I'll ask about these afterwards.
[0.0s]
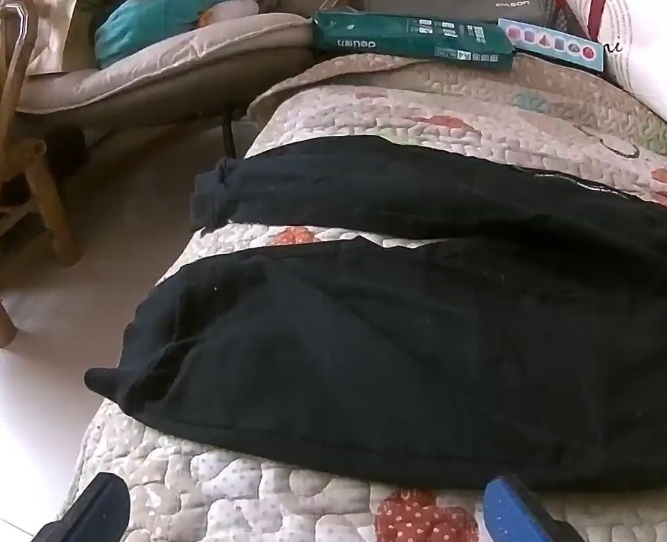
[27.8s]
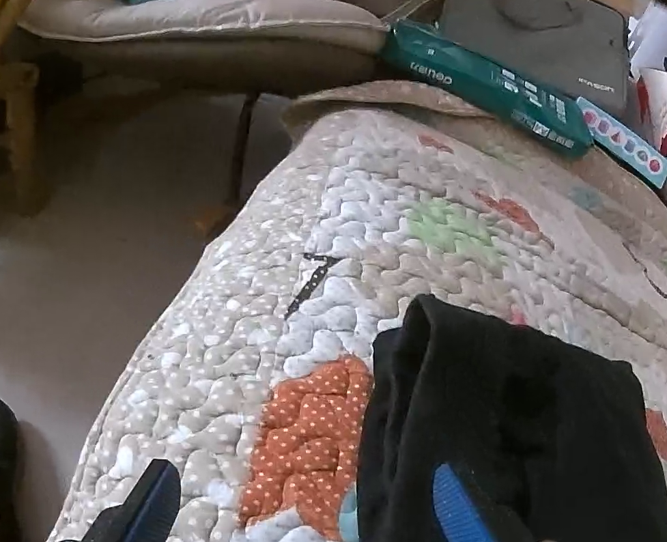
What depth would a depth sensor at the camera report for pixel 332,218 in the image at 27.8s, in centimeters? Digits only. 31.0
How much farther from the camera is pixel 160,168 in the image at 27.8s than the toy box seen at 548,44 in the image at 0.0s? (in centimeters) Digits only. 24.1
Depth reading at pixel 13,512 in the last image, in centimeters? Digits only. 29.5
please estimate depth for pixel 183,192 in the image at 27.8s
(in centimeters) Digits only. 83.0
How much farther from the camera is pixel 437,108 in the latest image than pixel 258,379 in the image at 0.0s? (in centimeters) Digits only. 33.8
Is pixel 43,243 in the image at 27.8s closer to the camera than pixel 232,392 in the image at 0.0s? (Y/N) N
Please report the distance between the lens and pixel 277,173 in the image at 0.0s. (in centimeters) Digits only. 34.3
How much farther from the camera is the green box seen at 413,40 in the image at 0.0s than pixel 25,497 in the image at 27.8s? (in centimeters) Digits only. 25.5
